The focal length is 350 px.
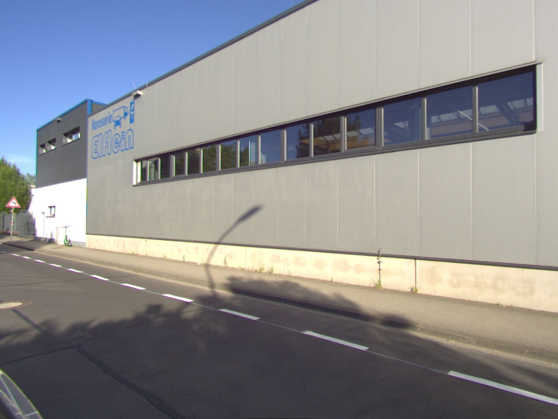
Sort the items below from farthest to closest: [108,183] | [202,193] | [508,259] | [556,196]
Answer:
1. [108,183]
2. [202,193]
3. [508,259]
4. [556,196]

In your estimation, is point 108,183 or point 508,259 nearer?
point 508,259

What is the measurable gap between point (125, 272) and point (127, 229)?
474cm

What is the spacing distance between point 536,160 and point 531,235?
1.26 meters

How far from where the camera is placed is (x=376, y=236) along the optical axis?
25.9 ft

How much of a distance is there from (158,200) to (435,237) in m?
10.9

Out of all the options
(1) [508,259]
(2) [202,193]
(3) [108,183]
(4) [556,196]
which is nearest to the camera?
(4) [556,196]

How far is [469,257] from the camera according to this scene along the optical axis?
6598 mm

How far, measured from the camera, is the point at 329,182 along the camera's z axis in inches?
345

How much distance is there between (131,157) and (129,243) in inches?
151

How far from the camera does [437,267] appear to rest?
698 cm

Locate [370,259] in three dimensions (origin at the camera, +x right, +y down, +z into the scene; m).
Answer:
(2.10, 1.12, 7.98)

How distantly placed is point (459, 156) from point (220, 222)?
24.2 ft

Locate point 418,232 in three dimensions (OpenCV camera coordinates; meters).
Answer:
(2.91, 0.47, 7.25)

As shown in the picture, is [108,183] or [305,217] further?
[108,183]

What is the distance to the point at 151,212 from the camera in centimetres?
1471

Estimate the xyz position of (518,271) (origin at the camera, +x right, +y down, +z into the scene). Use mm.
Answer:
(4198, 1062, 6090)

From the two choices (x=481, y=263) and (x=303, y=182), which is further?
(x=303, y=182)

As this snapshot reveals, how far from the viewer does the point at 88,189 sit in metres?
19.4

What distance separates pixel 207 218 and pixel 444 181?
25.6ft

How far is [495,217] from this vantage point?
6.34 m

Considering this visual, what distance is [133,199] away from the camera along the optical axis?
15.8 metres

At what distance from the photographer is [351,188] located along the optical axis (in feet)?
27.3
